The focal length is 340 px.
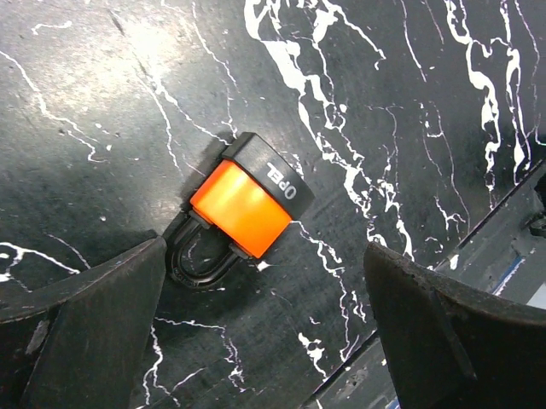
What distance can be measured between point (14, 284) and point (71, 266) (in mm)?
20

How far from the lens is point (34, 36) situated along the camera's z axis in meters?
0.119

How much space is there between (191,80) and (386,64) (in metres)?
0.120

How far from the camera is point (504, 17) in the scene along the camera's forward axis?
245mm

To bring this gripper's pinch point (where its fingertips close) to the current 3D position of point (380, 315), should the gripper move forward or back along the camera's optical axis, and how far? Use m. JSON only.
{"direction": "back", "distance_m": 0.024}

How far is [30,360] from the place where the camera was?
0.065 metres

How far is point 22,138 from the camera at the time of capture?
0.398 ft

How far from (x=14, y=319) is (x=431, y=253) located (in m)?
0.249

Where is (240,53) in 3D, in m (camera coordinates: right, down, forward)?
(-0.012, -0.072, 0.155)

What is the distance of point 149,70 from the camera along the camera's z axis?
0.138 m

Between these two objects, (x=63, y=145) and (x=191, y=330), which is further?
(x=191, y=330)

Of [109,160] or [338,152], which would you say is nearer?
[109,160]

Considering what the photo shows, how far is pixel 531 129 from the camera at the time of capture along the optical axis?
0.287 metres

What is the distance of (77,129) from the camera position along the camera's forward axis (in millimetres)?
129

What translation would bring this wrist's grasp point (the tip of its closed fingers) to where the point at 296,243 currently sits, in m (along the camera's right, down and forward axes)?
(0.018, 0.001, 0.037)

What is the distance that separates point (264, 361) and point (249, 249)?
0.081 m

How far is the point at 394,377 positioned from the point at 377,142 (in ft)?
0.445

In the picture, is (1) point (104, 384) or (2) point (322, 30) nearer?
(1) point (104, 384)

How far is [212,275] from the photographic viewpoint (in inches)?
6.46

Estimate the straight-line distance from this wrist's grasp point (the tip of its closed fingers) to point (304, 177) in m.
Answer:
0.053

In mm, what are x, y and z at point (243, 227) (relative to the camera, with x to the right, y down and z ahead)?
(-10, 9, 144)

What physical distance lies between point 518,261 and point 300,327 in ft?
0.797

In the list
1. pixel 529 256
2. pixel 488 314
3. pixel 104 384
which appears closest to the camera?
pixel 488 314

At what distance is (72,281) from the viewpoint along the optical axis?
95 millimetres

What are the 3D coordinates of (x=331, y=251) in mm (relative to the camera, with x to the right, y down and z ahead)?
(39, 27, 199)

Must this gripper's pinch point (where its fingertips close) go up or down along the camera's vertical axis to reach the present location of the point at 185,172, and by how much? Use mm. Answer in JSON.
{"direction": "up", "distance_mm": 34}

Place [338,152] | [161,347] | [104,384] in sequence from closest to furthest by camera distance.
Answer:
[104,384] < [161,347] < [338,152]
